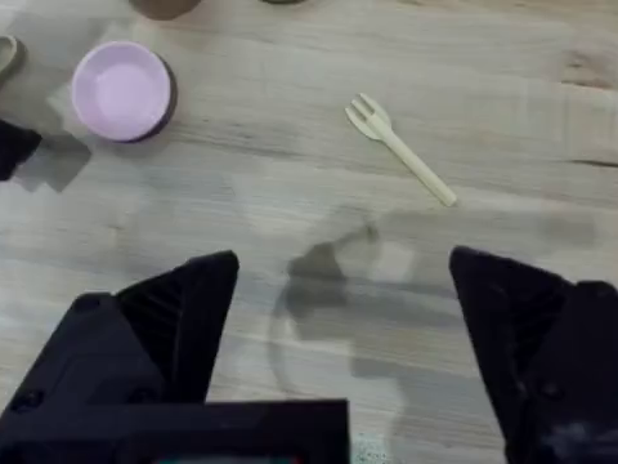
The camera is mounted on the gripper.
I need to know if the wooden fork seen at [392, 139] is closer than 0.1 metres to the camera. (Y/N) N
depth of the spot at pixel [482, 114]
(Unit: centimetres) 35.8 centimetres
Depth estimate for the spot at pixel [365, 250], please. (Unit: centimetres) 36.9 centimetres
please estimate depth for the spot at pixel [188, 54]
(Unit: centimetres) 38.4 centimetres
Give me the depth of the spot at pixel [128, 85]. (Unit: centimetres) 38.5 centimetres
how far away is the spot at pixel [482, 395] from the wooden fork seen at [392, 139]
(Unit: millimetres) 210 millimetres
